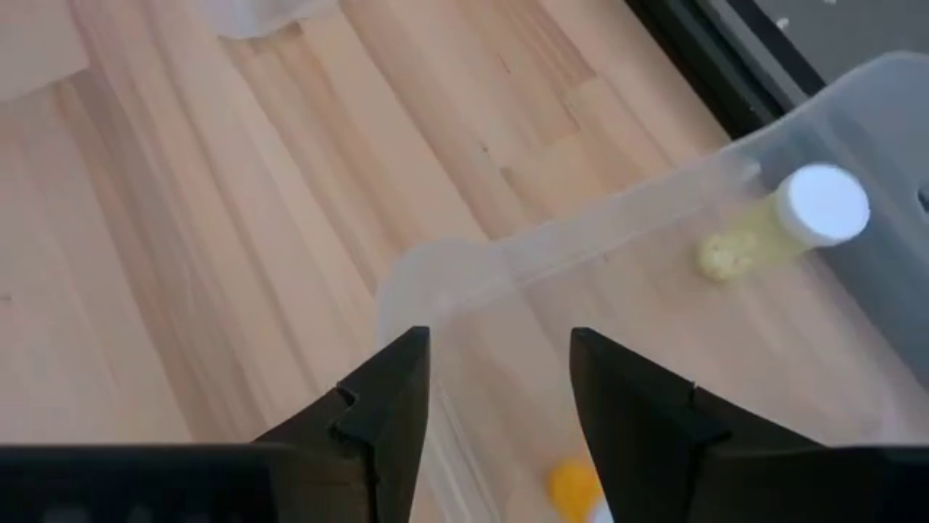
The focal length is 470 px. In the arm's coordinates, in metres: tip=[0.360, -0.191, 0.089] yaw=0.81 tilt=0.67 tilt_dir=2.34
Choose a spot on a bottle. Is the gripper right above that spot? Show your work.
Bottle: at (791, 218)
Spot straight below the gripper: (480, 375)
Gap right in the picture ≈ 0.097 m
Gap up in the picture ≈ 0.044 m
Picture right, in the arm's axes = (cos(yaw), sin(yaw)) = (cos(0.81), sin(0.81)) = (0.689, 0.724)
Picture up, in the arm's axes = (-sin(yaw), cos(yaw)) = (-0.724, 0.689)
Move = gap right × picture right + gap up × picture up = 0.097 × (0.689, 0.724) + 0.044 × (-0.724, 0.689) = (0.035, 0.101) m
Goal = tip + move = (0.360, -0.191) + (0.035, 0.101) = (0.395, -0.090) m
Distance to move = √(0.035² + 0.101²) = 0.107 m
Lined up (within 0.02 m)? 0.107 ≥ 0.02, so no
